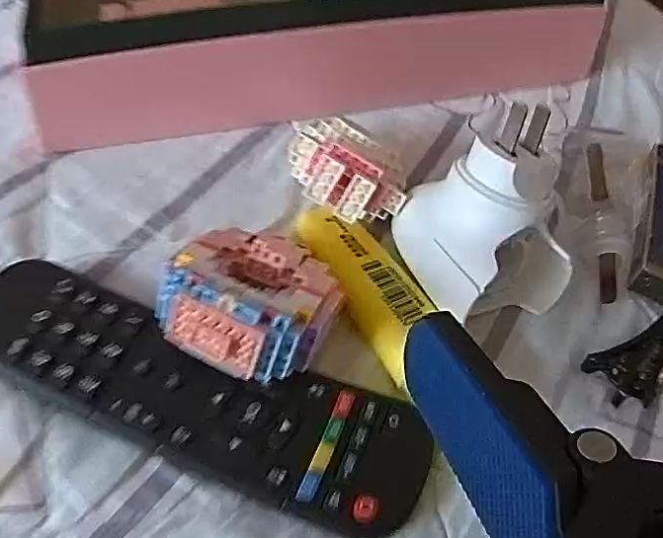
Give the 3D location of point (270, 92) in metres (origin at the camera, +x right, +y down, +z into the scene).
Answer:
(-0.024, -0.072, 0.243)

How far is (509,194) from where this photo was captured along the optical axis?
18.1cm

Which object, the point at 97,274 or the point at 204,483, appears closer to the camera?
the point at 204,483

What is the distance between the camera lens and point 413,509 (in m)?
0.166

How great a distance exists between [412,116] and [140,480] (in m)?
0.190

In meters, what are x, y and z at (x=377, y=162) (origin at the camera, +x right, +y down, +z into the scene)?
(0.016, -0.035, 0.206)

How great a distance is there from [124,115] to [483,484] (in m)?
0.199

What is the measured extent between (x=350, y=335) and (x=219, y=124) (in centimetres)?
10.9

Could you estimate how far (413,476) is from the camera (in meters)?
0.166

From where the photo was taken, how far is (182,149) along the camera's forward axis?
241mm

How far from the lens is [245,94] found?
0.787ft

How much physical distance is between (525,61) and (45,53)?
8.62 inches

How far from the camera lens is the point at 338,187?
0.661 ft

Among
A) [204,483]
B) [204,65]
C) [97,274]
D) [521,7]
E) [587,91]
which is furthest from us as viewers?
[587,91]

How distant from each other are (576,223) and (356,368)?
0.112 m

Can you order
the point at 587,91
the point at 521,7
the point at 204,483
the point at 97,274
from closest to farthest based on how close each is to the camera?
1. the point at 204,483
2. the point at 97,274
3. the point at 521,7
4. the point at 587,91

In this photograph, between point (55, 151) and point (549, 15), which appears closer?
point (55, 151)

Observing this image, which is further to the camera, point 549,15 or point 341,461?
point 549,15

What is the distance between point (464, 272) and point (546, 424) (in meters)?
0.101

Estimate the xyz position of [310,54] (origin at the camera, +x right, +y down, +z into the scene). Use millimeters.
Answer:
(-6, -85, 235)

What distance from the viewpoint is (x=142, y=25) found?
203mm

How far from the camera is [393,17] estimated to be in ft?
0.767

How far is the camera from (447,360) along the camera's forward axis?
10.5 cm
